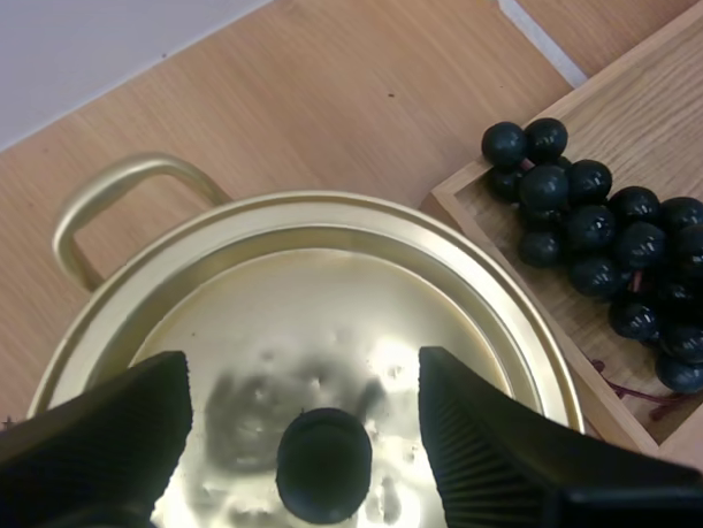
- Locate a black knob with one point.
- column 322, row 464
